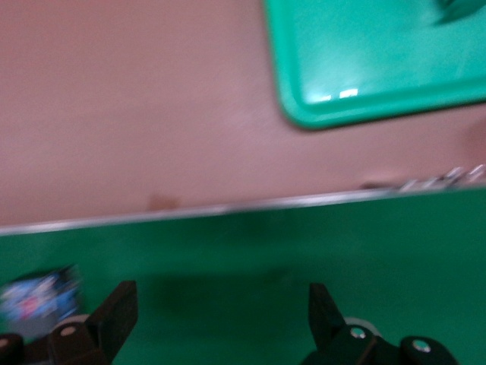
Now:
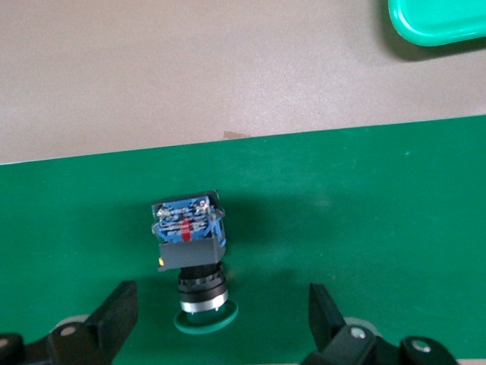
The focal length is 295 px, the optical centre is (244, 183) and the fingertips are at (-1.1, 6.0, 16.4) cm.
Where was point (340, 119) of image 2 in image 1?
[250, 185]
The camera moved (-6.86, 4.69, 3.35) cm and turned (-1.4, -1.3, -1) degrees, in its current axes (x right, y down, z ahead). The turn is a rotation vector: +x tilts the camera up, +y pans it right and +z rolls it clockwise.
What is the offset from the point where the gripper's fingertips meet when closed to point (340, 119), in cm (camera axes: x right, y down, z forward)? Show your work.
Match in image 1: (250, 185)
Lens distortion: small
With the camera's turn undone = (250, 185) rotated by (1.4, 1.3, 1) degrees = (257, 178)
Disparity in x = 257 − 340 = -83 px
Pixels from centre = 257 − 244 = 13 px
Depth = (focal length × move right − pixels from centre × move ahead) / disparity = (295 × (-6.86) − 13 × 3.35) / (-83) = (-2023.7 − 43.55) / (-83) = -2067.25 / (-83) = 24.9 cm
Right of the camera = (x − centre x) × depth / focal length = (340 − 244) × 24.9 / 295 = 8.1 cm
Down from the camera = (y − centre y) × depth / focal length = (119 − 183) × 24.9 / 295 = -5.4 cm
From the fingertips = (right, down, depth) − fingertips = (8.1, -5.4, 24.9) − (-1.1, 6.0, 16.4) = (9.2, -11.4, 8.5) cm
Between the fingers? no
